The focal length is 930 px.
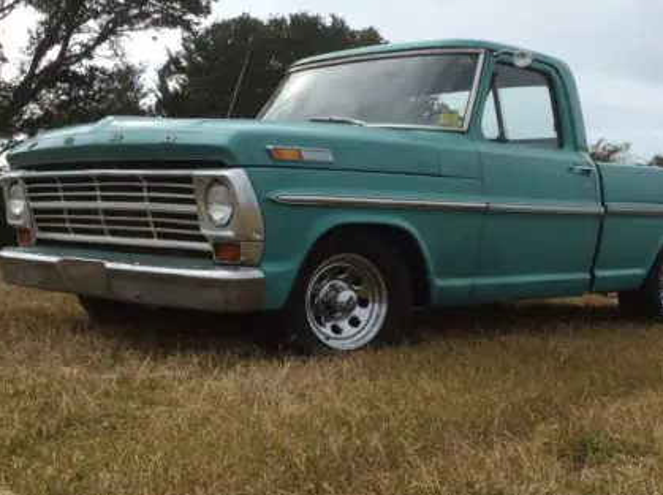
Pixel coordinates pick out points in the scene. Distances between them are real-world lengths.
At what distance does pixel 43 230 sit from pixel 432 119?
95.2 inches

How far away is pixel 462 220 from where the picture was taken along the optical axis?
5.46m

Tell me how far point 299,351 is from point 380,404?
1.34 metres

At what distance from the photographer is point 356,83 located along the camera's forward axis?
5944 millimetres

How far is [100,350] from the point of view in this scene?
4793 mm

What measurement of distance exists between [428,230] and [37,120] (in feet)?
81.9

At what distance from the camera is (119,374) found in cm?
415

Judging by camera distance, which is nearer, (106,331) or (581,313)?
(106,331)

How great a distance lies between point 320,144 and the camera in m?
4.81

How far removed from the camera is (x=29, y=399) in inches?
144

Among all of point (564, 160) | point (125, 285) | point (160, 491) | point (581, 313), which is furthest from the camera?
point (581, 313)

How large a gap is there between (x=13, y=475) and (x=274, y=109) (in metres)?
3.90

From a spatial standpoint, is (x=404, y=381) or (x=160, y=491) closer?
(x=160, y=491)

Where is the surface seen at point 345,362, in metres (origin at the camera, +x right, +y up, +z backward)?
(0.07, -0.56, -4.50)

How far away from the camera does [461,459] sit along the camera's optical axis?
2.92 metres

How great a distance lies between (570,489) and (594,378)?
191cm

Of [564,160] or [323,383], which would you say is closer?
[323,383]

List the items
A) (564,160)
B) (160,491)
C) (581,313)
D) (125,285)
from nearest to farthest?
(160,491) < (125,285) < (564,160) < (581,313)

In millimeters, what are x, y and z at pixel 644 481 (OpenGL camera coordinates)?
(911, -681, -2641)

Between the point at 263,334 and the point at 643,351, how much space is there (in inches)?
87.3

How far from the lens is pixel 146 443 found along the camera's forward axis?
3.10m

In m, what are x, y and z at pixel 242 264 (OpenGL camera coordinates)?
(-0.43, -0.08, -4.54)

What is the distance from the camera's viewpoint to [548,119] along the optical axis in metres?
6.38
